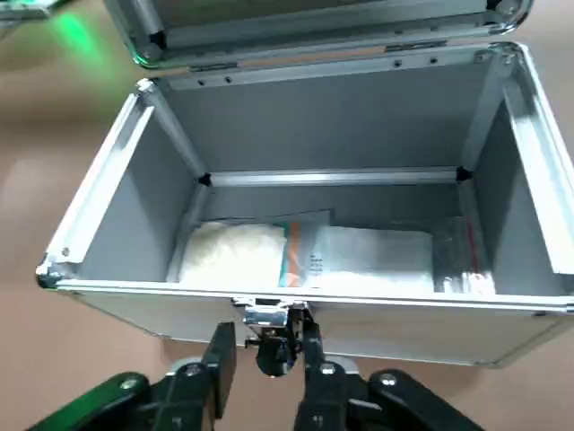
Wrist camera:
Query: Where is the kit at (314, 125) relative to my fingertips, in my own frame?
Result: right by 2.8 centimetres / up by 11.1 centimetres / forward by 12.3 centimetres
